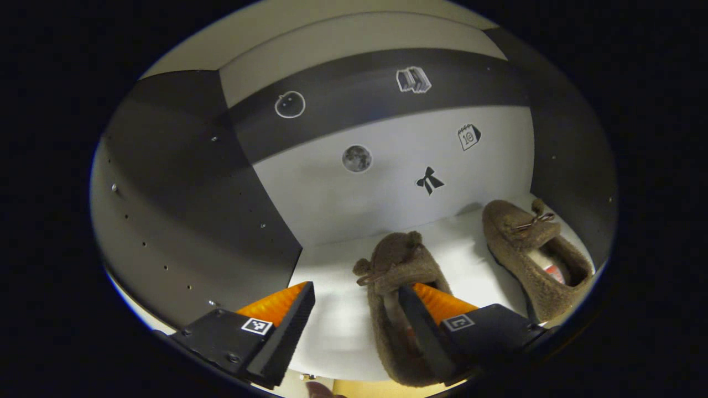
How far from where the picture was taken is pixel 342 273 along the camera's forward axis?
9.91 inches

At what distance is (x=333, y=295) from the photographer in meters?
0.216

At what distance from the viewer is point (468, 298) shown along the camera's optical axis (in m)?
0.146

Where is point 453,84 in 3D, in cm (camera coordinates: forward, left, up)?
(16.3, -13.9, 18.4)

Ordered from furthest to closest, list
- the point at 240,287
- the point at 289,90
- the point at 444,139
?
the point at 444,139 → the point at 289,90 → the point at 240,287

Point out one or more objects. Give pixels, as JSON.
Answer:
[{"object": "shoe", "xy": [396, 311]}]

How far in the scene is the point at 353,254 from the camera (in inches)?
11.20

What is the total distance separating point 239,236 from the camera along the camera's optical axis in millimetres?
190

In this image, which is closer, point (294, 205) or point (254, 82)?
point (254, 82)

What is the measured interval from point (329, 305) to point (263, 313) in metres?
0.152

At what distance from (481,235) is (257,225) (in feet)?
1.139

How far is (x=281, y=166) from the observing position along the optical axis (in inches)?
9.60

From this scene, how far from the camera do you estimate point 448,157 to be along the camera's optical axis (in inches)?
8.86

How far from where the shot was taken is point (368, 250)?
284mm

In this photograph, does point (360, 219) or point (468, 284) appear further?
point (360, 219)

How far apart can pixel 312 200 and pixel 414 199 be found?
162 mm

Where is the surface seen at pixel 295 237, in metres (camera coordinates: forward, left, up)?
(0.320, 0.111, -0.079)

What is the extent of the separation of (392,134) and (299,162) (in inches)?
5.42
